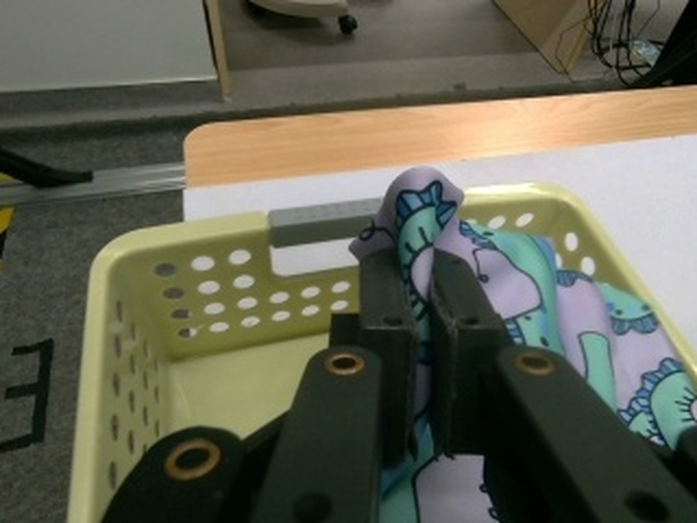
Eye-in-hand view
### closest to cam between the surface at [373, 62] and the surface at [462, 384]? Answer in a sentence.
In the depth comparison of the surface at [373, 62] and the surface at [462, 384], the closer one is the surface at [462, 384].

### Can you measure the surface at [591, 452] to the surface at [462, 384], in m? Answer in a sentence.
The actual distance between the surface at [591, 452] and the surface at [462, 384] is close to 0.027 m.

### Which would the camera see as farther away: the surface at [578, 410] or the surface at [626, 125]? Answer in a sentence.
Of the surface at [578, 410] and the surface at [626, 125], the more distant from the viewpoint is the surface at [626, 125].

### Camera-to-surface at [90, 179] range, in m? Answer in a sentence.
From where the picture was taken, the surface at [90, 179] is about 1.139 m away.

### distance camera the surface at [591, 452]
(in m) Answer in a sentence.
The image puts the surface at [591, 452] at a depth of 0.054 m.

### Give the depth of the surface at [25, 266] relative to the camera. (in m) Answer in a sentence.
In camera coordinates, the surface at [25, 266] has a depth of 0.995 m.

